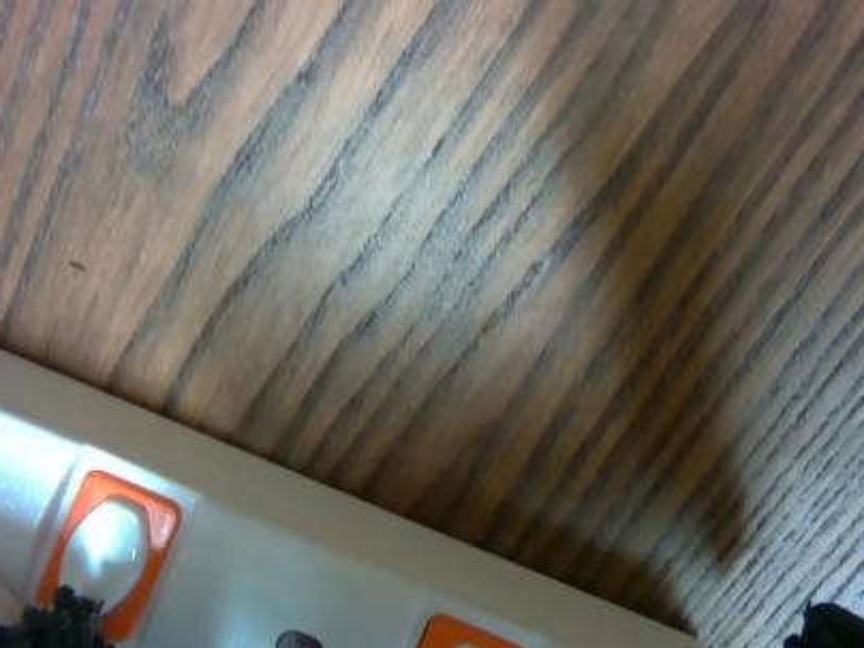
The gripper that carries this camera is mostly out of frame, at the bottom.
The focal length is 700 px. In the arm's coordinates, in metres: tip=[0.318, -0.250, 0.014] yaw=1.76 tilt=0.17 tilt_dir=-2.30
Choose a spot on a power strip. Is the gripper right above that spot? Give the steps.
Power strip: at (343, 644)
Spot straight below the gripper: (464, 614)
Error right in the image ≈ -0.017 m
Error up in the image ≈ -0.004 m
Image right, in the arm's axes = (cos(yaw), sin(yaw)) = (cos(1.76), sin(1.76)) = (-0.188, 0.982)
Image up, in the arm's axes = (-sin(yaw), cos(yaw)) = (-0.982, -0.188)
Move = error right × image right + error up × image up = -0.017 × (-0.188, 0.982) + (-0.004) × (-0.982, -0.188) = (0.007, -0.016) m
Goal = tip + move = (0.318, -0.250) + (0.007, -0.016) = (0.325, -0.266) m
Length of the move = √(0.007² + (-0.016)²) = 0.017 m
Lined up (within 0.02 m)? 0.017 < 0.02, so yes
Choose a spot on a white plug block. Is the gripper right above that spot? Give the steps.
White plug block: at (105, 557)
Spot straight below the gripper: (464, 614)
Error right in the image ≈ -0.051 m
Error up in the image ≈ 0.008 m
Image right, in the arm's axes = (cos(yaw), sin(yaw)) = (cos(1.76), sin(1.76)) = (-0.188, 0.982)
Image up, in the arm's axes = (-sin(yaw), cos(yaw)) = (-0.982, -0.188)
Move = error right × image right + error up × image up = -0.051 × (-0.188, 0.982) + 0.008 × (-0.982, -0.188) = (0.002, -0.052) m
Goal = tip + move = (0.318, -0.250) + (0.002, -0.052) = (0.320, -0.302) m
Length of the move = √(0.002² + (-0.052)²) = 0.052 m
Lined up (within 0.02 m)? 0.052 ≥ 0.02, so no
